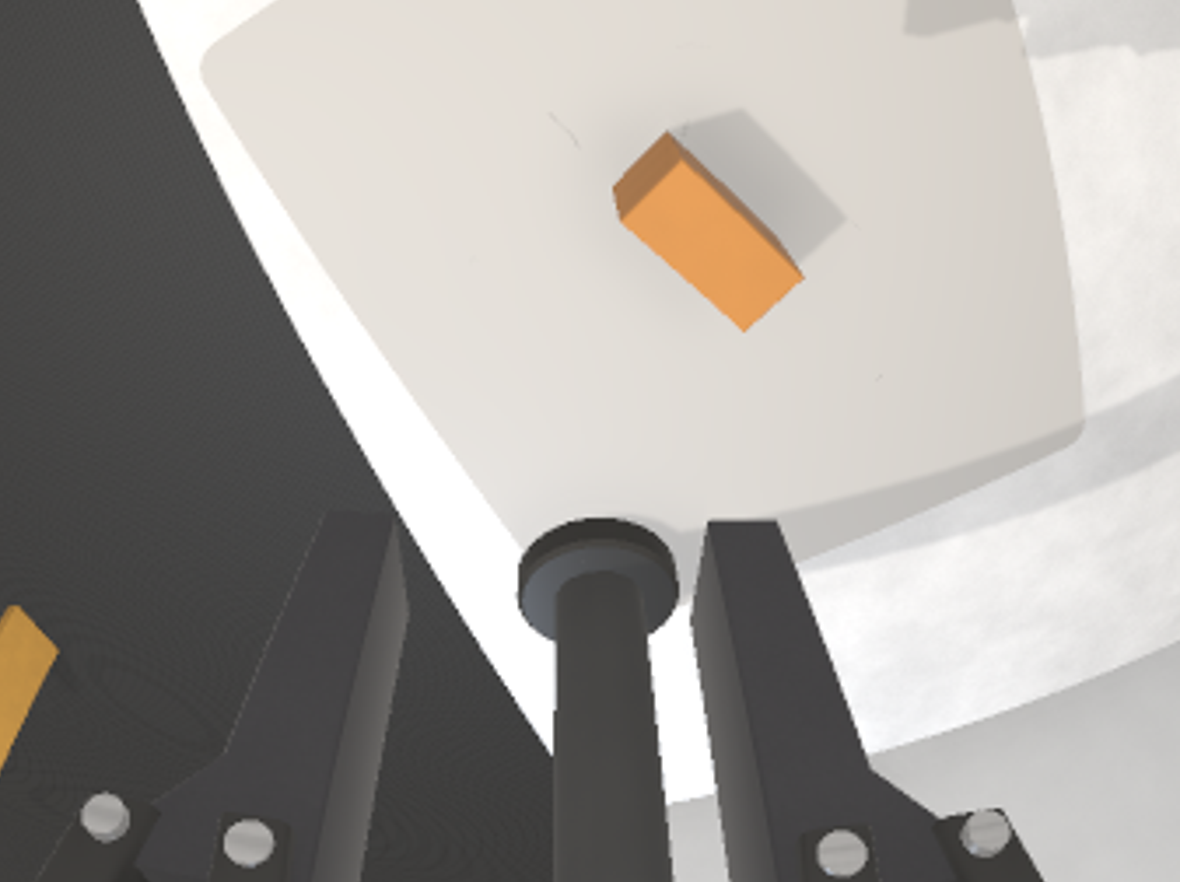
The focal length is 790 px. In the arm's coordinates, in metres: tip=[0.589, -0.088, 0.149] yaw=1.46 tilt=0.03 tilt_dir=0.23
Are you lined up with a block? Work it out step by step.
Block: pixel (705, 232)
Going straight down, the gripper lands at: (554, 142)
Offset right in the picture ≈ 0.056 m
Offset up in the picture ≈ -0.021 m
Picture right, in the arm's axes = (cos(yaw), sin(yaw)) = (cos(1.46), sin(1.46)) = (0.111, 0.994)
Picture up, in the arm's axes = (-sin(yaw), cos(yaw)) = (-0.994, 0.111)
Move = offset right * picture right + offset up * picture up = 0.056 * (0.111, 0.994) + (-0.021) * (-0.994, 0.111) = (0.027, 0.053) m
Target = tip + move = (0.589, -0.088) + (0.027, 0.053) = (0.616, -0.035) m
Distance to move = sqrt(0.027^2 + 0.053^2) = 0.059 m
Lined up (within 0.02 m)? 0.059 >= 0.02, so no
